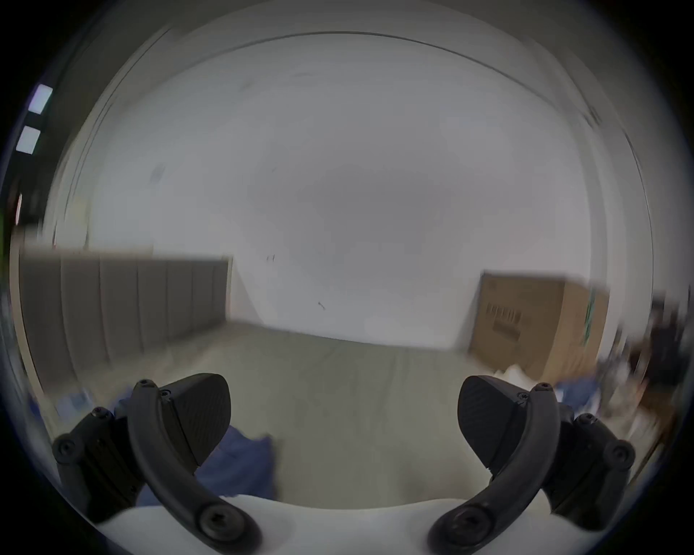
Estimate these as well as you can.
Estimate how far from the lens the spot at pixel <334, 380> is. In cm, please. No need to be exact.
Roughly 67 cm.
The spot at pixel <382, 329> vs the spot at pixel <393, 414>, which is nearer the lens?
The spot at pixel <393, 414>.
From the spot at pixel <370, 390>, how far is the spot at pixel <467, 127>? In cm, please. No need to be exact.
About 167 cm.
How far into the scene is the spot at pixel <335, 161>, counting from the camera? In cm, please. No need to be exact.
Maybe 109 cm.
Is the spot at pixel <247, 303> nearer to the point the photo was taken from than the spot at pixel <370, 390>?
nope
